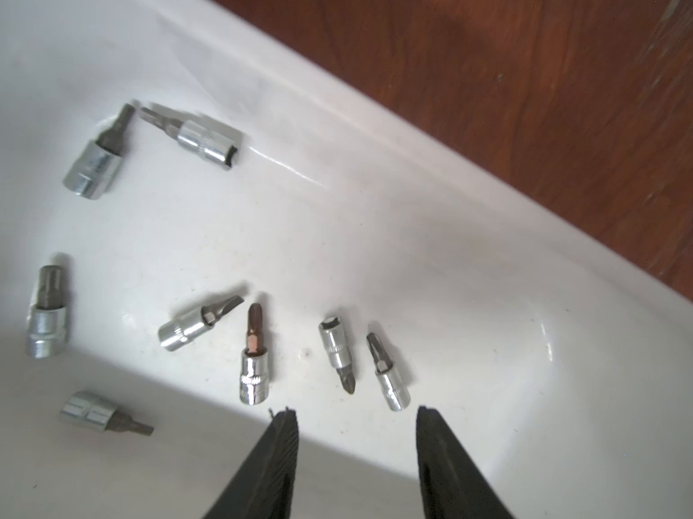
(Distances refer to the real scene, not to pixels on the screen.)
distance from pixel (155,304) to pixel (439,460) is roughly 11.9 cm
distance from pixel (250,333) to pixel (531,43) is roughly 15.7 cm
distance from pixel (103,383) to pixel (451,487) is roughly 14.4 cm
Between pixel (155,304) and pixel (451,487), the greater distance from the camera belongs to pixel (155,304).
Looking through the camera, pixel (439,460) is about 7.5 cm away.
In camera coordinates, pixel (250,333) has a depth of 12.9 cm.
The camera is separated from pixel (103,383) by 13.5 cm.
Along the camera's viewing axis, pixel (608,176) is 12.8 cm out.
